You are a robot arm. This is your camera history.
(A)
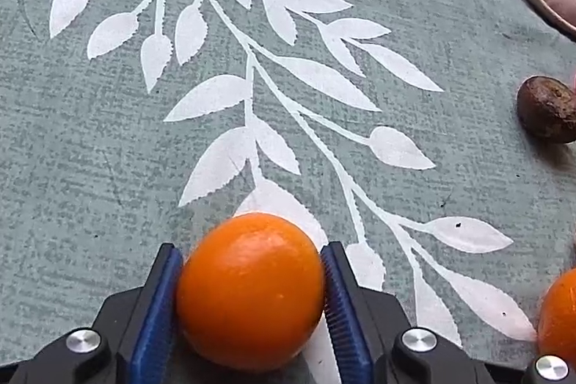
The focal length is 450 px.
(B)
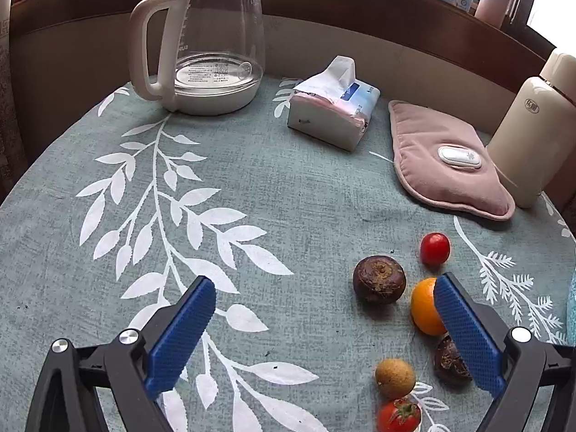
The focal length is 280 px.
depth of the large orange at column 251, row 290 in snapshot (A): 10 centimeters.
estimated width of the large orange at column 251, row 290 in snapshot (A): 4 centimeters.
